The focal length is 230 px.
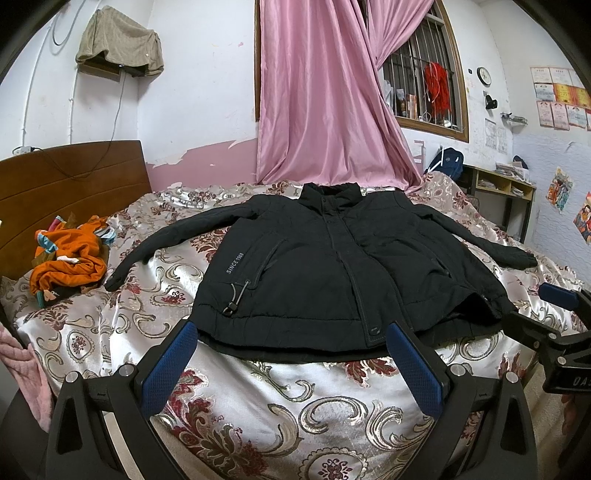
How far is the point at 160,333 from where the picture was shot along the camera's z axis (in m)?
0.222

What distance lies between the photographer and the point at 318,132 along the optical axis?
1292 millimetres

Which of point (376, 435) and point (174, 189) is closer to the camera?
point (376, 435)

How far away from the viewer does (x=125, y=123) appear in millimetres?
1035

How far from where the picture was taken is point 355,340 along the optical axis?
0.247m

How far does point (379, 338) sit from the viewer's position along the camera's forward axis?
0.787 ft

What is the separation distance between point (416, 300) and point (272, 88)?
4.499ft

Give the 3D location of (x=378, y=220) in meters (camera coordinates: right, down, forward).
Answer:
(0.244, -0.104, 0.601)

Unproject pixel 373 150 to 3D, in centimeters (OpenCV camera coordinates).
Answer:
(52.5, -68.4, 128.2)

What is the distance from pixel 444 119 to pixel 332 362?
204.2 cm

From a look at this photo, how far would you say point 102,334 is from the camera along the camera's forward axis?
0.255 m

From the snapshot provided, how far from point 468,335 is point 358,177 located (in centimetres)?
133.0

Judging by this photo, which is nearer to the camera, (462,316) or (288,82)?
(462,316)

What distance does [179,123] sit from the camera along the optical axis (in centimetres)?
125.2

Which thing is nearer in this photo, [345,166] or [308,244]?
[308,244]

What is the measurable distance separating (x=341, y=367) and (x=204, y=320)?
17.1 centimetres

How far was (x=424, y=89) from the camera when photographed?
122.3 cm

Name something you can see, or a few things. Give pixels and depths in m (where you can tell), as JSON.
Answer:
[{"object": "black jacket", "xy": [317, 266], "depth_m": 0.331}, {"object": "silky floral bedspread", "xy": [281, 402], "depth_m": 0.214}, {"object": "pink curtain", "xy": [324, 92], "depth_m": 1.172}, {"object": "wooden headboard", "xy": [66, 184]}]
